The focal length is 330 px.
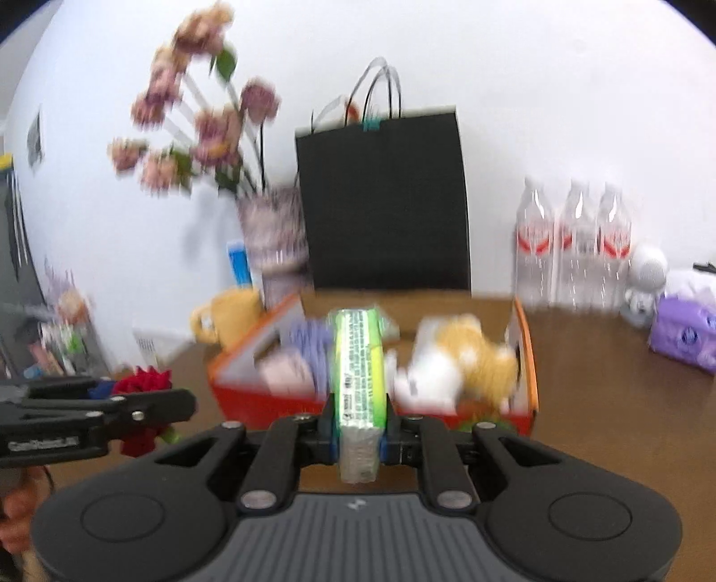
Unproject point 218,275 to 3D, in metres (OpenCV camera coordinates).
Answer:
(-0.364, -0.122, 0.810)

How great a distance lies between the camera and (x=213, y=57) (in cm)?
30.1

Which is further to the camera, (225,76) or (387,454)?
(225,76)

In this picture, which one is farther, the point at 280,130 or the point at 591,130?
the point at 280,130

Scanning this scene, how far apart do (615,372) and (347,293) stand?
0.399 meters

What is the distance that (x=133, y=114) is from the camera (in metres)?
0.409

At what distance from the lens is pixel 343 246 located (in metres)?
0.507

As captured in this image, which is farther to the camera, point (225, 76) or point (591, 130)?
point (591, 130)

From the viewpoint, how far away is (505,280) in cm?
55.5

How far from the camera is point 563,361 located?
15.01 inches

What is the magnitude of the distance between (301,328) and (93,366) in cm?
179.0

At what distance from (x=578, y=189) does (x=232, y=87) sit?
2.271 ft

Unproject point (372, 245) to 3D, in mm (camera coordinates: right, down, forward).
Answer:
(21, -115, 489)

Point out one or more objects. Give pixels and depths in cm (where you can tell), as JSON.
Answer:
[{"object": "green tissue pack", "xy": [359, 358], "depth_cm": 12.1}, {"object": "box", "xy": [528, 358], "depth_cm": 28.3}, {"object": "brown table", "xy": [627, 403], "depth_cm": 28.3}, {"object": "purple tissue pack", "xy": [684, 336]}, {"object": "plush toy", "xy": [465, 358], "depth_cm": 30.8}]

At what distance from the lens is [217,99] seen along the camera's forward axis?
569 millimetres

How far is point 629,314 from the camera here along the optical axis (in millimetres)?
433

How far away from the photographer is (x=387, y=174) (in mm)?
433

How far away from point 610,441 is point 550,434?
2.75 inches
